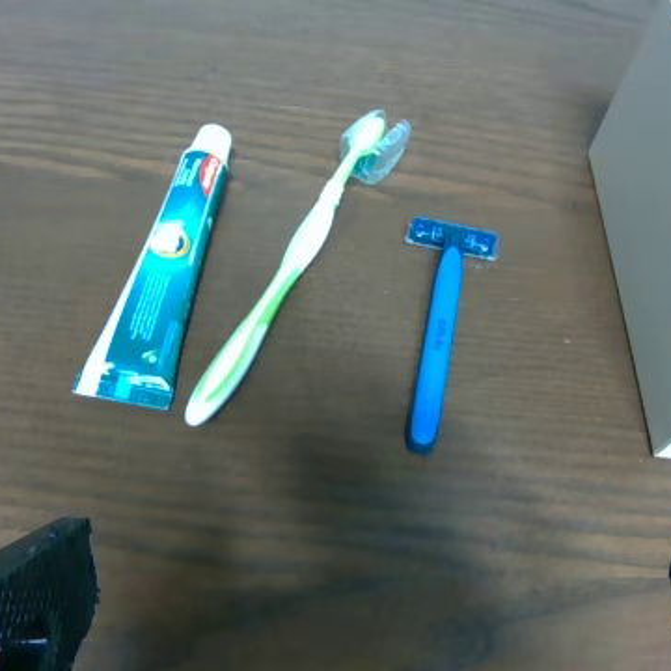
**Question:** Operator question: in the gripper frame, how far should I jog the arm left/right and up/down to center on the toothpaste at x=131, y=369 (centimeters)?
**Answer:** left: 8.7 cm, then down: 3.5 cm

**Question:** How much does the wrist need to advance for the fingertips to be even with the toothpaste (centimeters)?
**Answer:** 12.0 cm

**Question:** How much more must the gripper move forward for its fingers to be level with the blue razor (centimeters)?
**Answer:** 20.0 cm

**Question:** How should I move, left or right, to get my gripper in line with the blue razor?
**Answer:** right

